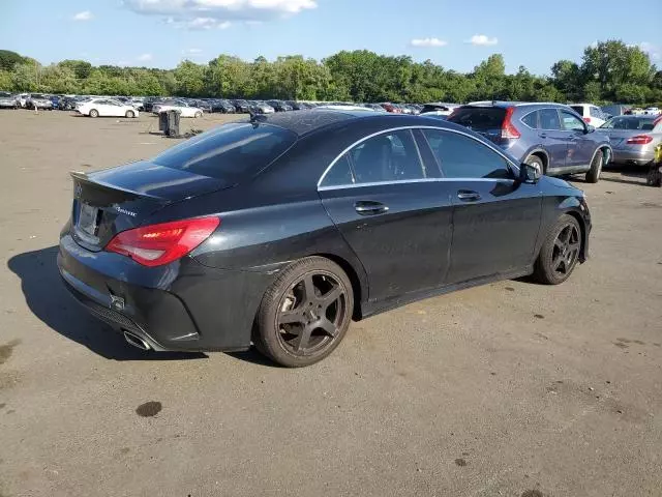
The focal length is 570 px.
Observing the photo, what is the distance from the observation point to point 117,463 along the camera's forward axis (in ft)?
8.88

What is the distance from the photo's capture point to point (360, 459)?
281cm

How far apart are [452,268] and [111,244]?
8.09ft

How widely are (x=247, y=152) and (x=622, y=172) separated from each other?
14537 millimetres

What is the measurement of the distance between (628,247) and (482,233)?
146 inches

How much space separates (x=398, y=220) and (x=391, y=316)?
1006mm

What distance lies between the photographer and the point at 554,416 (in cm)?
326

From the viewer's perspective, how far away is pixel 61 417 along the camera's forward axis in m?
3.05

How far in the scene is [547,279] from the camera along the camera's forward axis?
5.40 meters

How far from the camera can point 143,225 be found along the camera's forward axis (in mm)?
3160

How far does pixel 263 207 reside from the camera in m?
3.37

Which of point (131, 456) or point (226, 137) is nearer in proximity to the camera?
point (131, 456)

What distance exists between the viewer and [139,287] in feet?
10.2

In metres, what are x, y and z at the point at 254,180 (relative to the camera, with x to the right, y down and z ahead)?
(-0.46, -0.41, 3.46)

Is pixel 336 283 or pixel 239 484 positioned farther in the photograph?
pixel 336 283

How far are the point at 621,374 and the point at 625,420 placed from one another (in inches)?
25.4

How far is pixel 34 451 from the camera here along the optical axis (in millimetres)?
2756

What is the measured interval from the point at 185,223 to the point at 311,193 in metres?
0.85

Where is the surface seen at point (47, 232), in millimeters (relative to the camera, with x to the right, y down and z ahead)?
(-3328, -188, 6734)

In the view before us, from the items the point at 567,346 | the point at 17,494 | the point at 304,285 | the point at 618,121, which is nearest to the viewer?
the point at 17,494

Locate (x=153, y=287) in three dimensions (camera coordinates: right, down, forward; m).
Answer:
(-0.95, 0.21, 3.09)

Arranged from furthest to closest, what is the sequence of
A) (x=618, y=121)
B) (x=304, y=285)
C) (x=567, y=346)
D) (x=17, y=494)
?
(x=618, y=121) → (x=567, y=346) → (x=304, y=285) → (x=17, y=494)

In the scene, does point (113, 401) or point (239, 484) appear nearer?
point (239, 484)
